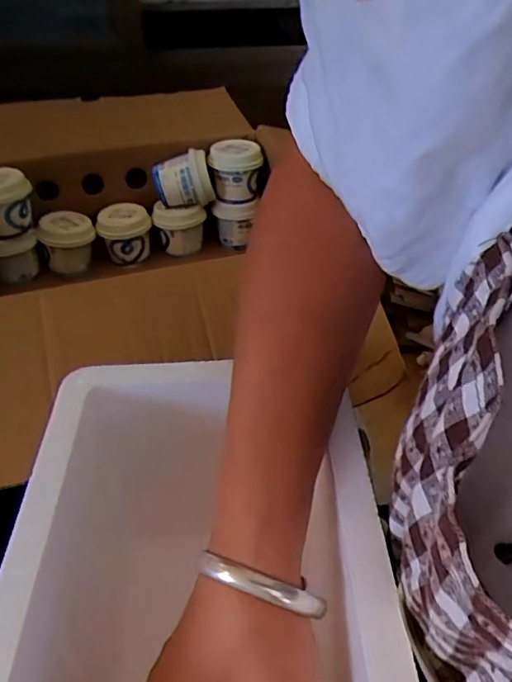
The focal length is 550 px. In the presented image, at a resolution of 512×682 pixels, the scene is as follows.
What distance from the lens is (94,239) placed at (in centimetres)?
70.4

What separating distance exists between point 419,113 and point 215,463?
0.713 ft

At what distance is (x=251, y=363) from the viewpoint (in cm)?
25.8

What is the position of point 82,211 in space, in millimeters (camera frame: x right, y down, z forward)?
(-229, -171, 725)

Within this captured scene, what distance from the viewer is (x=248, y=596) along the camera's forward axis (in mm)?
229

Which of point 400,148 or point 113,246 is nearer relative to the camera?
point 400,148

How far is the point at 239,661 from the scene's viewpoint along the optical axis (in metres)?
0.221

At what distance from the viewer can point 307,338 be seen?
0.838ft

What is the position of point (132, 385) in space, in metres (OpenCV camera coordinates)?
(-0.073, 0.027, 0.322)

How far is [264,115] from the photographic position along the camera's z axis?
1372 mm

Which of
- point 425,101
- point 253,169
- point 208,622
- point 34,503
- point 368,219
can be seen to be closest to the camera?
point 425,101

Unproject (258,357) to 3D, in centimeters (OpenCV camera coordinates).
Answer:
(0.1, 0.8, 25.6)

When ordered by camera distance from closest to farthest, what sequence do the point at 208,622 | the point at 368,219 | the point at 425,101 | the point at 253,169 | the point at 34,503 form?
1. the point at 425,101
2. the point at 368,219
3. the point at 208,622
4. the point at 34,503
5. the point at 253,169

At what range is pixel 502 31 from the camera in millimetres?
146

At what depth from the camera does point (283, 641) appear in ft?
0.735

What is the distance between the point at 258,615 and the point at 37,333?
11.80 inches

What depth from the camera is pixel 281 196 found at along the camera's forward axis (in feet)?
0.909

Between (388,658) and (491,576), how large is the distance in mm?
53

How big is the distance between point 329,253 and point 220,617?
0.169 m

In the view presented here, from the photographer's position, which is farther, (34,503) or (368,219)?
(34,503)

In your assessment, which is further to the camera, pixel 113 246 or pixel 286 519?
pixel 113 246

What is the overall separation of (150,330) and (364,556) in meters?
0.262

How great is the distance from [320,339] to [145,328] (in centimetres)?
21.8
